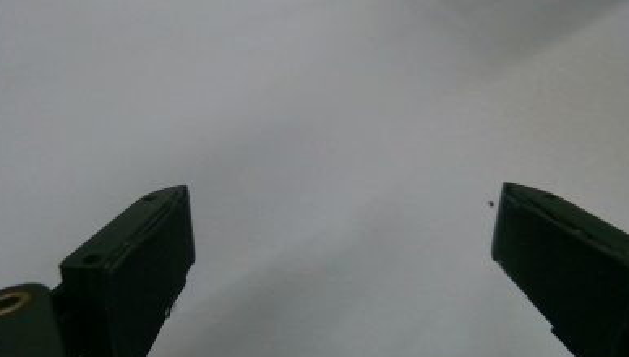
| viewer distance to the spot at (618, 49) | 10 inches |
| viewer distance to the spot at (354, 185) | 6 inches |
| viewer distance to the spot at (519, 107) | 8 inches |
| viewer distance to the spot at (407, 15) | 10 inches |
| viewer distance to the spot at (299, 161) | 7 inches |
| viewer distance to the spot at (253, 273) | 5 inches |
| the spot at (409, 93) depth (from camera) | 8 inches |
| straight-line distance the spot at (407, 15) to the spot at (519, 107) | 4 inches |
